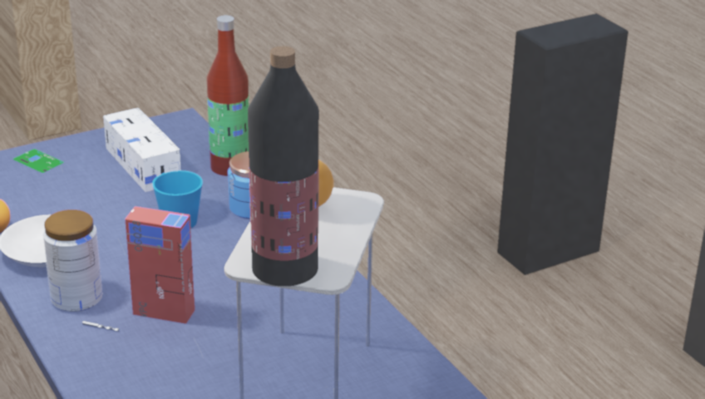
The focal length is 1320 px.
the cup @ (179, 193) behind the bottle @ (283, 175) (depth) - 2.3 feet.
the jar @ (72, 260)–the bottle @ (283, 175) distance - 1.8 feet.
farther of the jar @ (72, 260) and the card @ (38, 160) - The card.
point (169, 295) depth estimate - 6.7 feet.
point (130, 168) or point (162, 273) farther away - Point (130, 168).
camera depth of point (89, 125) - 13.2 feet.
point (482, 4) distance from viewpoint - 16.2 feet.
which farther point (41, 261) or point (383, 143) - Point (383, 143).
